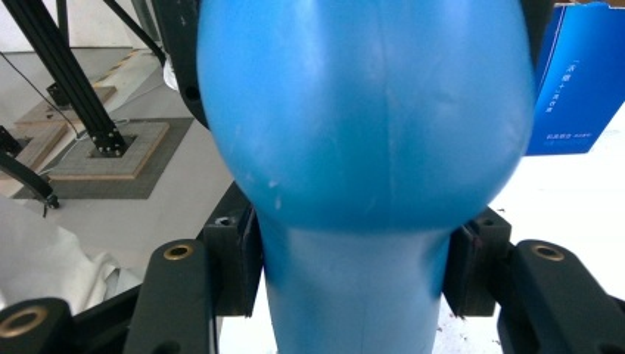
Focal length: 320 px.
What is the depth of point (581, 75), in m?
0.30
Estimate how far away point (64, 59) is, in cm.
123.6
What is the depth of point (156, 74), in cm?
215.1
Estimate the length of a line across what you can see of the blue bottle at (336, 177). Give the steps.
Physical size ≈ 4.4 cm
Edge pixels: (235, 177), (507, 177)
Size in the image = 507 - 235 = 272 px
